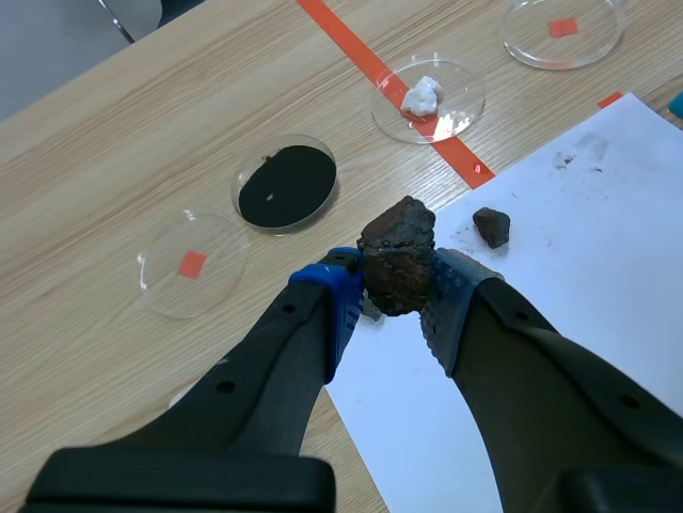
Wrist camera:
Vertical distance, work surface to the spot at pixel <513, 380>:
16.5 centimetres.
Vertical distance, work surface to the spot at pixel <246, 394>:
19.4 centimetres.
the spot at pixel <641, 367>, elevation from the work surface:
0.0 centimetres.
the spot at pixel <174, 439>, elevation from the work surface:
20.3 centimetres.
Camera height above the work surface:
26.8 centimetres.
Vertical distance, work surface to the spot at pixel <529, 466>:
16.4 centimetres.
